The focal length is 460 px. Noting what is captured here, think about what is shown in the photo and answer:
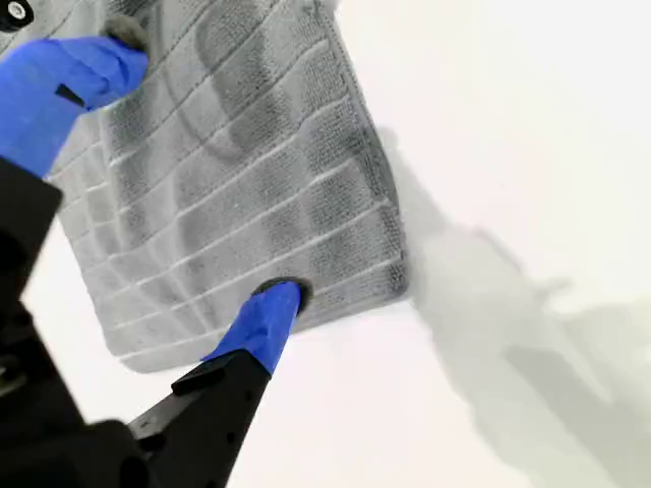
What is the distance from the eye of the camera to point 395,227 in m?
0.144

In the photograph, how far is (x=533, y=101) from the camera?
0.120 m

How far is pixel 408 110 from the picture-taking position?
0.134 meters

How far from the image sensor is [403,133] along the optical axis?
0.137m
